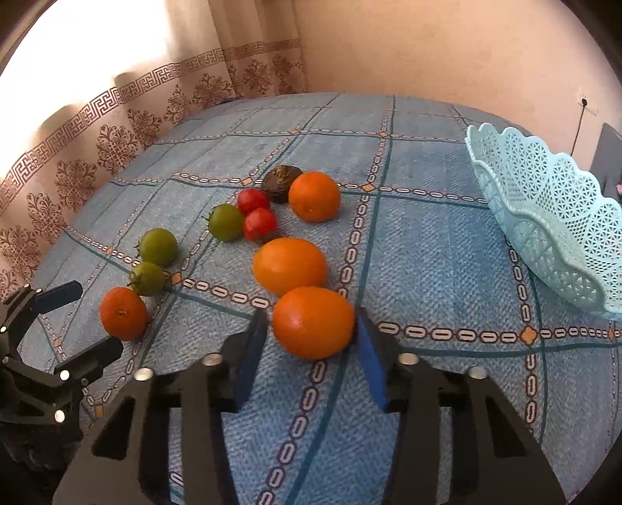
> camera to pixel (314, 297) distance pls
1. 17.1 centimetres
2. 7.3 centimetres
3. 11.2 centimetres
3
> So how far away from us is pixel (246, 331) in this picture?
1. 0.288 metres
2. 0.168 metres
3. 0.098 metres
3
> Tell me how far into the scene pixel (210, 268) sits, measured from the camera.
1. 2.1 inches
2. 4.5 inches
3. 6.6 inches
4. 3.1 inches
3
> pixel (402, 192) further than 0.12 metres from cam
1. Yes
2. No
1
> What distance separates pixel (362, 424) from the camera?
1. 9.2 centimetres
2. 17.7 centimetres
1
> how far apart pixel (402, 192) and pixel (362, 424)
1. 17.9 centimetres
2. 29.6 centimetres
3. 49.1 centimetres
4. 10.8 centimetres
1
